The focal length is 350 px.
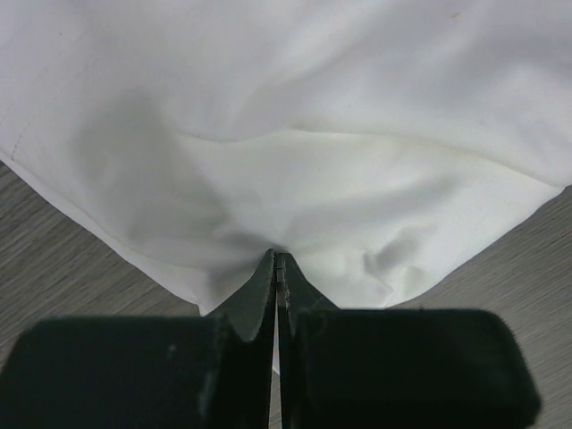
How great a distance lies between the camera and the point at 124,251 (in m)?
0.140

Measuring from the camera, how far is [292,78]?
117 mm

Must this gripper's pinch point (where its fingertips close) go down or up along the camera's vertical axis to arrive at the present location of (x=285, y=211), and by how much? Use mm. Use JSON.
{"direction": "up", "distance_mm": 20}

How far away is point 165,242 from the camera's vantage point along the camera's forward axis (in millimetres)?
137

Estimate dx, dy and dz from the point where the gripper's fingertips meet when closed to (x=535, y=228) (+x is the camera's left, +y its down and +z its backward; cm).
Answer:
(-11.7, -1.3, -1.0)

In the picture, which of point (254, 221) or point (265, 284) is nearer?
point (265, 284)

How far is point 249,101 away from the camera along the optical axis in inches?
4.68

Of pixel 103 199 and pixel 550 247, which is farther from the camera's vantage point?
pixel 550 247

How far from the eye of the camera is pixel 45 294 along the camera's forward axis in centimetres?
15.0

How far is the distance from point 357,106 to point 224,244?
7.1 cm

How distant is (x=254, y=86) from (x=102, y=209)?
72 millimetres

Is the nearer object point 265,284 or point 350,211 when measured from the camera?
point 265,284

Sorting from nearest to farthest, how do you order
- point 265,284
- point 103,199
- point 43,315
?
point 265,284 → point 103,199 → point 43,315

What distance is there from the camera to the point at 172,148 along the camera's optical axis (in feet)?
0.408

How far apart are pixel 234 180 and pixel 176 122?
1.11 inches

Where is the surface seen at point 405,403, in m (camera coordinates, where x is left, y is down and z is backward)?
(-0.010, 0.016, -0.029)

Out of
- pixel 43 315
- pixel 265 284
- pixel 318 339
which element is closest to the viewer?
pixel 318 339

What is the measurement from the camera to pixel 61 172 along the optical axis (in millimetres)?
123

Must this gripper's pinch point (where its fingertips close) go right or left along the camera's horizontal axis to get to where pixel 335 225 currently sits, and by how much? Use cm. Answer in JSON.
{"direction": "right", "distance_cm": 2.2}

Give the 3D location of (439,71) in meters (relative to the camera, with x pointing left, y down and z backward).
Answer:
(-0.052, -0.049, -0.119)

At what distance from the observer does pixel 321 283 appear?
0.489 feet

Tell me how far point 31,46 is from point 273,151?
83 millimetres

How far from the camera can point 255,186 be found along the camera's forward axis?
0.129 m

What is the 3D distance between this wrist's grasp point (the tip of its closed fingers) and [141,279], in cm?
6.0

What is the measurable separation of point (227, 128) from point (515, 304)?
16.0 cm

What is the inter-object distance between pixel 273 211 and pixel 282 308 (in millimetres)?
52

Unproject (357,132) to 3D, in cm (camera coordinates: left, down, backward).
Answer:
(-2.5, -3.0, -12.5)
